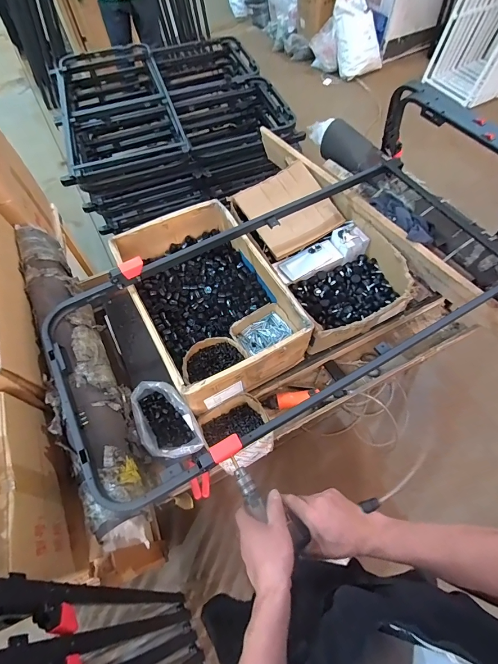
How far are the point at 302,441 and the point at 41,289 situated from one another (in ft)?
3.638

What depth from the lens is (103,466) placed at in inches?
24.73

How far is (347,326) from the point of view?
2.669 feet

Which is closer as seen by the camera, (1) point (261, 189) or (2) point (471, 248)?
(2) point (471, 248)

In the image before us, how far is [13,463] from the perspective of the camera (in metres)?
0.589

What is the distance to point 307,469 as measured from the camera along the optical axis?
1374 mm

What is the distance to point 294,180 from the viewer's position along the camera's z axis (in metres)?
1.057

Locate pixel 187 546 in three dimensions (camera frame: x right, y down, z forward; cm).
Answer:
(-24.0, 83.5, 129.0)

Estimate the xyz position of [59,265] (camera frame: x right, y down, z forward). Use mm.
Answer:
(-507, -179, 889)

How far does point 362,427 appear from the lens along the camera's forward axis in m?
1.407

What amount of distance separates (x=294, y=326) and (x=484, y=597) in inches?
23.59

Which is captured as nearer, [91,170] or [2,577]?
[2,577]

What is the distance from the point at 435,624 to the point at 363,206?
930mm

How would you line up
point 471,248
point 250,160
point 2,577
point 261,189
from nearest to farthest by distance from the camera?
point 2,577 < point 471,248 < point 261,189 < point 250,160

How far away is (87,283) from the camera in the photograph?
0.913m

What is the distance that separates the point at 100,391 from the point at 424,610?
0.641 metres

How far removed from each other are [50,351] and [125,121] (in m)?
1.492

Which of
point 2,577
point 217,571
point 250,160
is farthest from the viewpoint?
point 250,160

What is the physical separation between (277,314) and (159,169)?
3.334 feet

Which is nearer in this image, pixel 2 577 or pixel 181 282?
pixel 2 577

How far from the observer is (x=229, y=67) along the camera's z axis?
206.8 cm

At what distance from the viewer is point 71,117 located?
62.52 inches

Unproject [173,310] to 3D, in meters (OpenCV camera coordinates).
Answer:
(-0.219, -0.061, 0.966)
